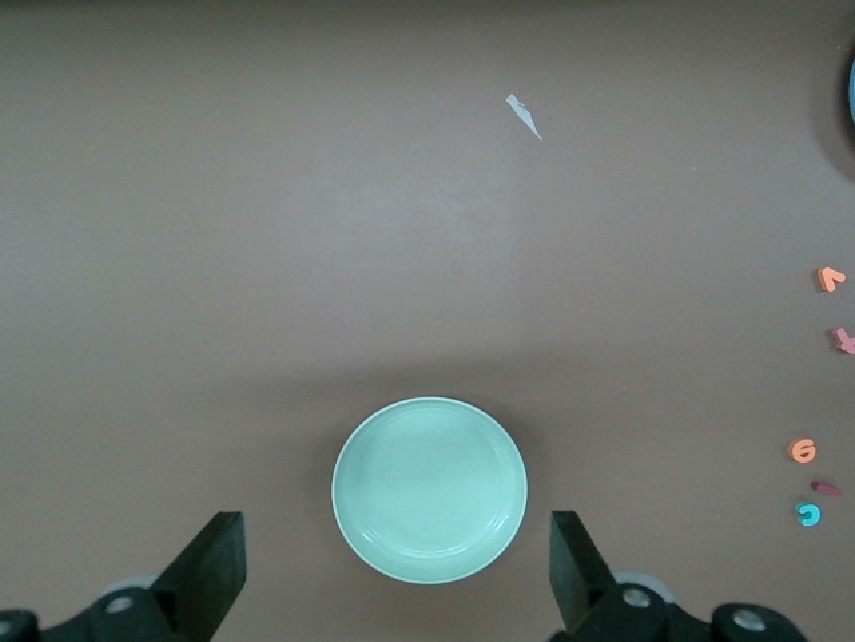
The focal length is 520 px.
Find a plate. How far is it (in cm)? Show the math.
Position in the image: (429, 478)
Opposite edges: (331, 490), (527, 490)
Size in pixels = 527 - 331 = 196 px
Physical size ≈ 19.7 cm
Depth = focal length * physical size / size in pixels = 520 * 19.7 / 196 = 52.3 cm
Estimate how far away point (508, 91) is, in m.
0.51
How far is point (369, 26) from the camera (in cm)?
49.8
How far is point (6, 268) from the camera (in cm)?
51.0
